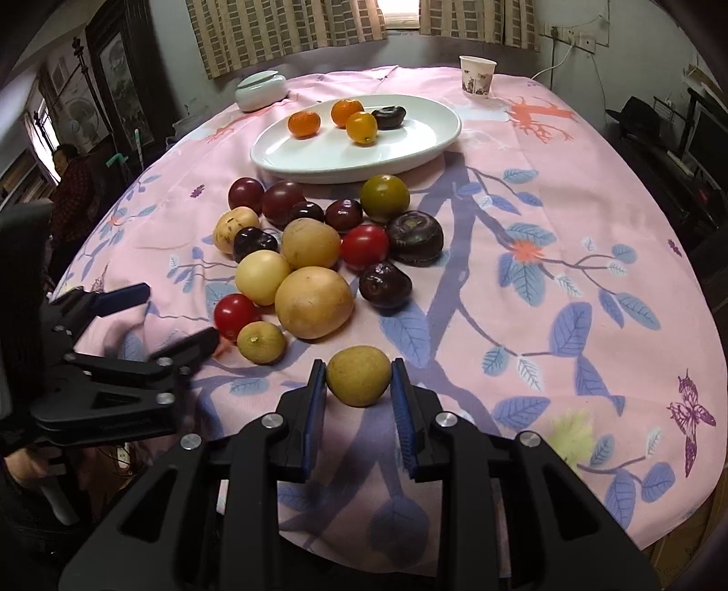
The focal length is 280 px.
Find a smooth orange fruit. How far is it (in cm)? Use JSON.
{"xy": [342, 109], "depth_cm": 31.9}
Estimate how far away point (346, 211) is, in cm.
20.7
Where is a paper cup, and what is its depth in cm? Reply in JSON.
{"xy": [478, 70], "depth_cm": 35.3}
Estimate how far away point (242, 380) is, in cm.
13.2
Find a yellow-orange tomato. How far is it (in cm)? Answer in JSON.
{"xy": [304, 124], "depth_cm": 32.4}
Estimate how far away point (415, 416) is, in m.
0.08
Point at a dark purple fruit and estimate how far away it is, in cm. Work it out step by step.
Position in the image: (385, 286)
Opposite edges: (364, 270), (405, 302)
Size in the image = √((405 − 364)² + (302 − 270)²) = 52 px
Real size ≈ 3.1 cm
Depth = focal length × real size ÷ size in the image = 280 × 3.1 ÷ 52 = 16.7 cm
